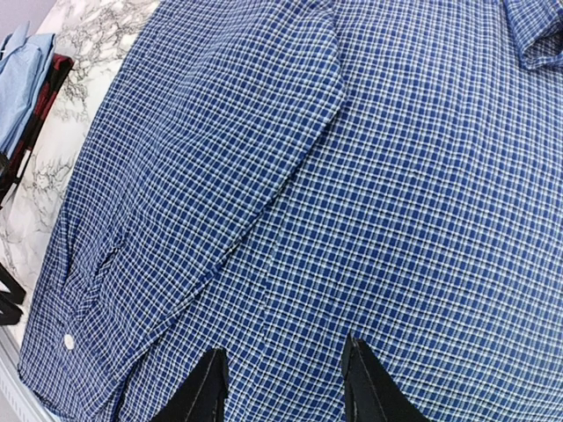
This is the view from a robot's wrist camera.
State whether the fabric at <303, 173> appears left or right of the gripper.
Right
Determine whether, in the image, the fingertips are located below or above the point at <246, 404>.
Above
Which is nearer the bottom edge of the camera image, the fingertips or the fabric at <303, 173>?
The fingertips
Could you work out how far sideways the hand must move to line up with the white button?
16.6 cm to the left
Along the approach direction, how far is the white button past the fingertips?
6.3 cm
